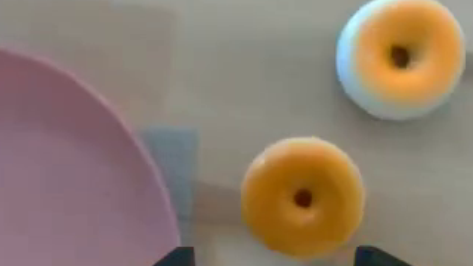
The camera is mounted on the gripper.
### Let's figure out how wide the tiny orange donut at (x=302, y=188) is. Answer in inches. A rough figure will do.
Maybe 2 in.

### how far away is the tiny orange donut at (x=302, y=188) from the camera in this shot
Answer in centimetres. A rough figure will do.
Roughly 19 cm.

